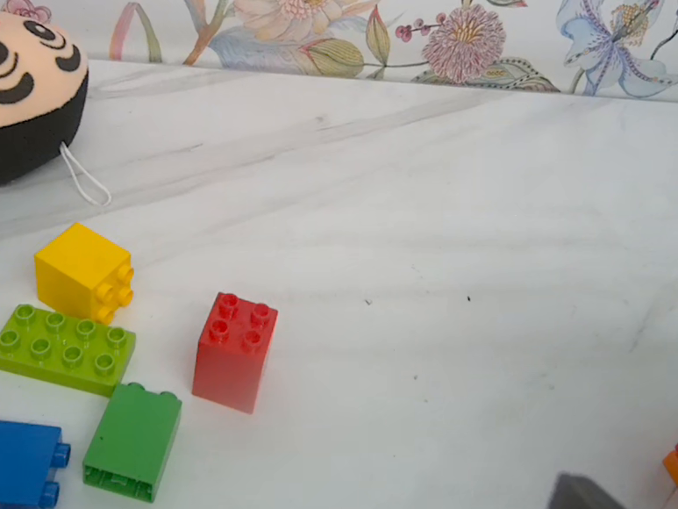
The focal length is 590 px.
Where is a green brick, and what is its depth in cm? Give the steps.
Position in the image: (55, 348)
Edge pixels: (0, 333), (127, 365)
Apparent size = sqrt((127 - 0)^2 + (365 - 333)^2) = 131 px
Actual size ≈ 6.3 cm
Depth = focal length * actual size / apparent size = 590 * 6.3 / 131 = 28.4 cm
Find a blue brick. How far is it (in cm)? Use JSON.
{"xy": [8, 454], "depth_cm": 23.9}
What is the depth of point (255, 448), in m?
0.28
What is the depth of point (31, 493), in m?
0.23
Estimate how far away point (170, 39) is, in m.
0.57
